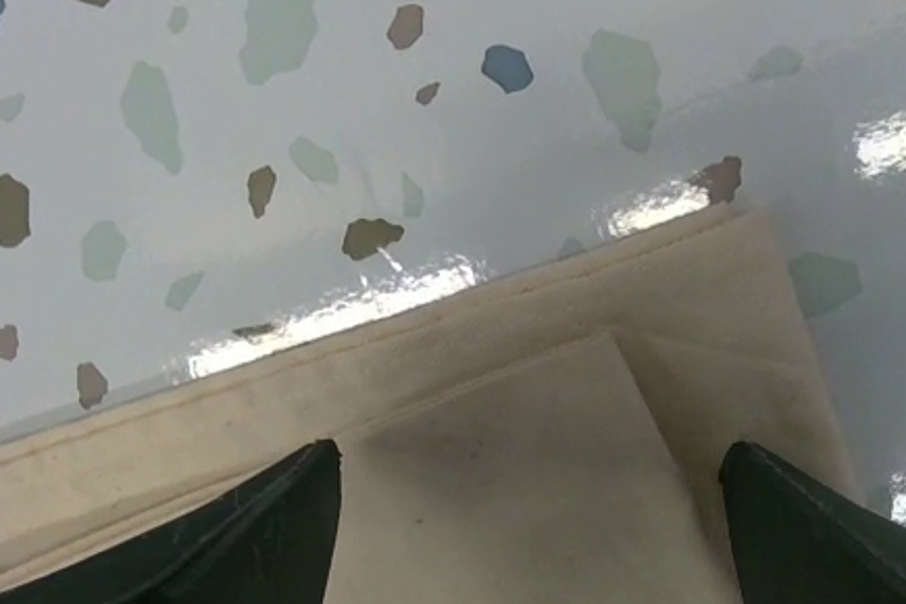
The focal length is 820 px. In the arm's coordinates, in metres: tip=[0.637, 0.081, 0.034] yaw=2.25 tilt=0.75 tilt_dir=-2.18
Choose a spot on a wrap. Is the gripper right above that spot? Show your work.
Wrap: at (544, 540)
Where the gripper would land: (545, 449)
Error right in the picture ~ 0.000 m
Error up in the picture ~ -0.019 m
Picture right, in the arm's axes = (cos(yaw), sin(yaw)) = (cos(2.25), sin(2.25)) = (-0.628, 0.778)
Picture up, in the arm's axes = (-sin(yaw), cos(yaw)) = (-0.778, -0.628)
Move = error right * picture right + error up * picture up = 0.000 * (-0.628, 0.778) + (-0.019) * (-0.778, -0.628) = (0.015, 0.012) m
New position = tip + move = (0.637, 0.081) + (0.015, 0.012) = (0.652, 0.093) m
Distance to move = sqrt(0.015**2 + 0.012**2) = 0.019 m
Lined up (within 0.02 m)? 0.019 < 0.02, so yes
